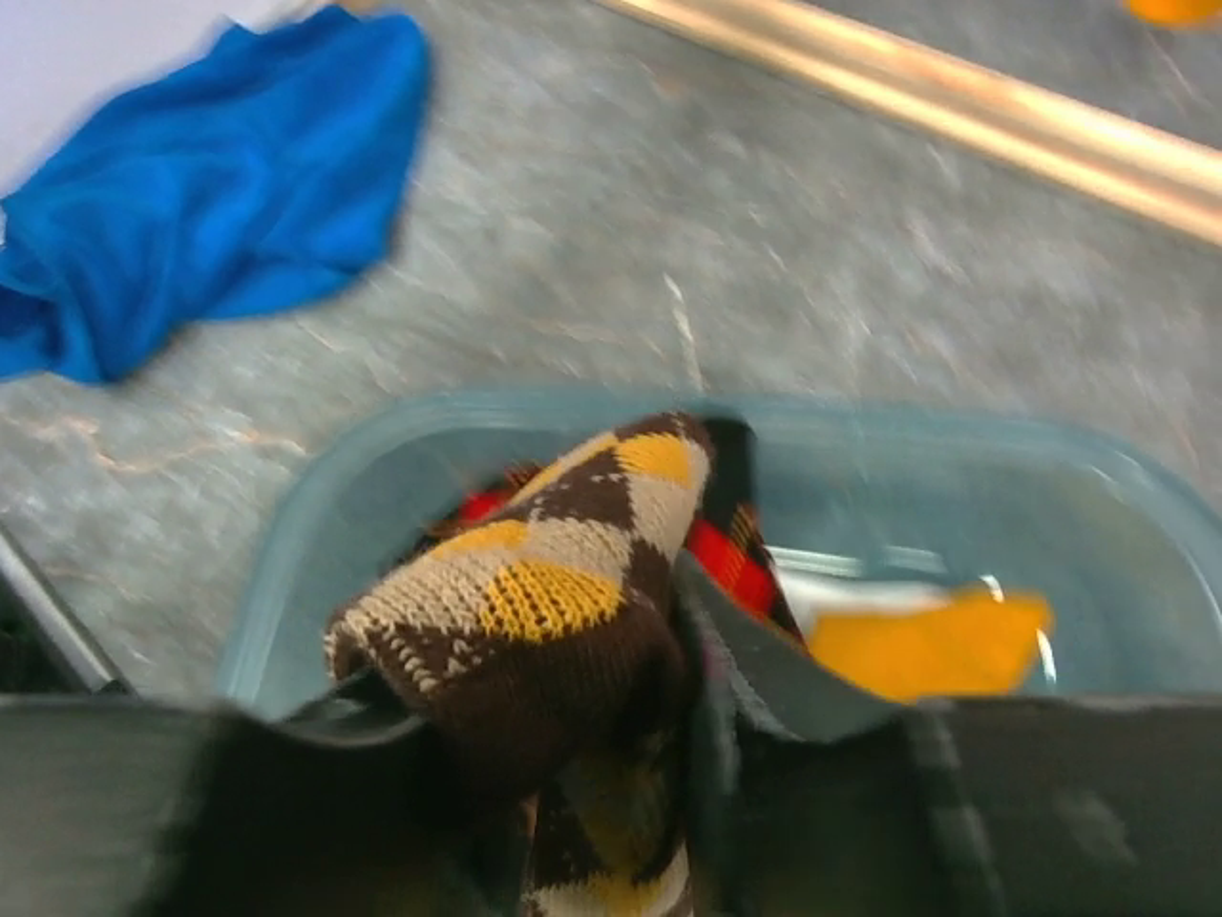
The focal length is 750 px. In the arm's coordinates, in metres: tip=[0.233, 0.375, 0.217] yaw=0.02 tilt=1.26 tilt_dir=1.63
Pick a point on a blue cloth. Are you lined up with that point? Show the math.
Blue cloth: at (212, 172)
Going straight down, the gripper lands at: (598, 564)
Gap right in the image ≈ -0.244 m
Gap up in the image ≈ 0.281 m
Image right, in the arm's axes = (cos(yaw), sin(yaw)) = (cos(0.02), sin(0.02)) = (1.000, 0.020)
Image up, in the arm's axes = (-sin(yaw), cos(yaw)) = (-0.020, 1.000)
Move = gap right × image right + gap up × image up = -0.244 × (1.000, 0.020) + 0.281 × (-0.020, 1.000) = (-0.250, 0.276) m
New position = tip + move = (0.233, 0.375) + (-0.250, 0.276) = (-0.017, 0.651) m
Distance to move = √((-0.250)² + 0.276²) = 0.372 m
Lined up (within 0.02 m)? 0.372 ≥ 0.02, so no
